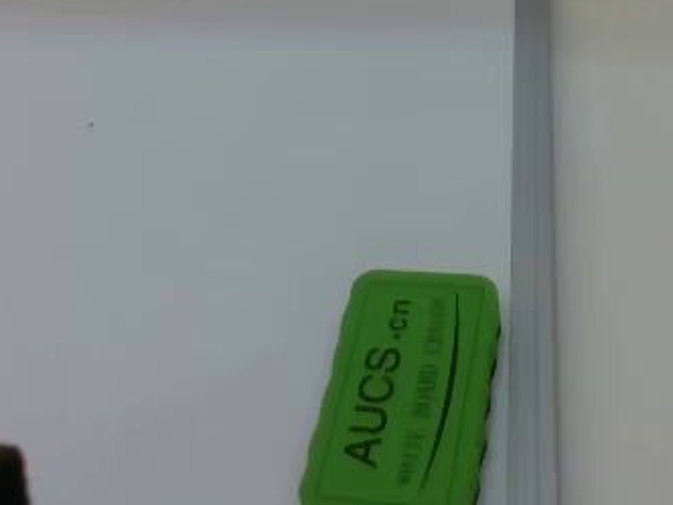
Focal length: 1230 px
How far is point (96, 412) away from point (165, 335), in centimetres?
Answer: Roughly 3.9 cm in a straight line.
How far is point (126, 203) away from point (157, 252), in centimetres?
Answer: Roughly 3.3 cm in a straight line.
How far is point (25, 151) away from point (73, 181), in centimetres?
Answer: Roughly 3.3 cm in a straight line.
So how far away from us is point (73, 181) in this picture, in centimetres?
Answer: That's 55.2 cm.
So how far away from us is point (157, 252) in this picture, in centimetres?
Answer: That's 51.8 cm.
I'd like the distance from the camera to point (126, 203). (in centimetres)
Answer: I'd estimate 53.8 cm.
